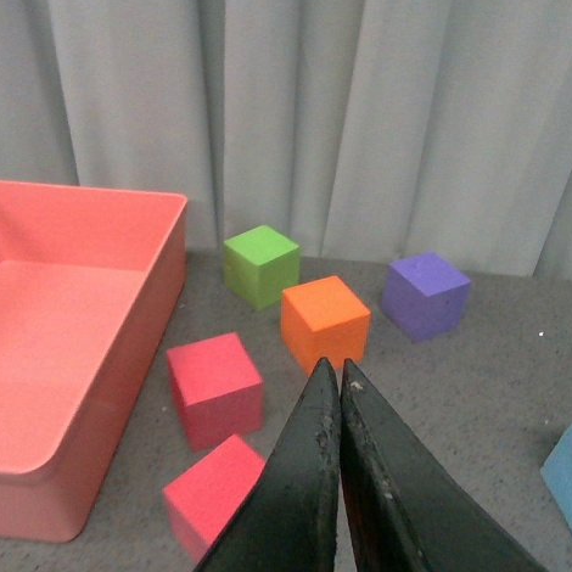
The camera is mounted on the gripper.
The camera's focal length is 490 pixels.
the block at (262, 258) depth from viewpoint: 508 mm
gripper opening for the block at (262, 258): 83 mm
